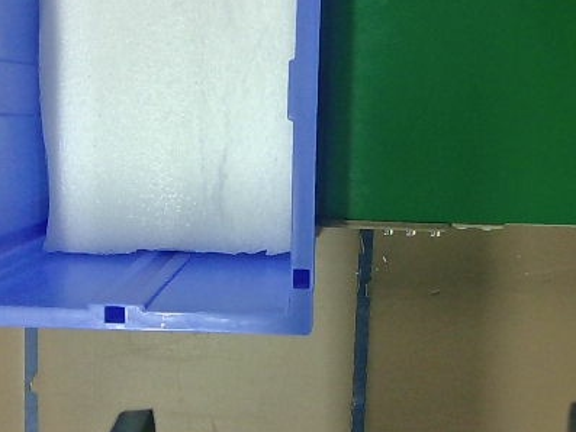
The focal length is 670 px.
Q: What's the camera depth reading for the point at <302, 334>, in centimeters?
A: 34.6
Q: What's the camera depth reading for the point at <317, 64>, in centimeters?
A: 32.9
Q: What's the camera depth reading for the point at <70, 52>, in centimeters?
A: 43.5
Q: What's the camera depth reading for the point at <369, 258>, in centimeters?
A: 48.1
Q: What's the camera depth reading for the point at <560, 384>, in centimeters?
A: 48.8
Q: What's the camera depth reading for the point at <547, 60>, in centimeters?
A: 39.0
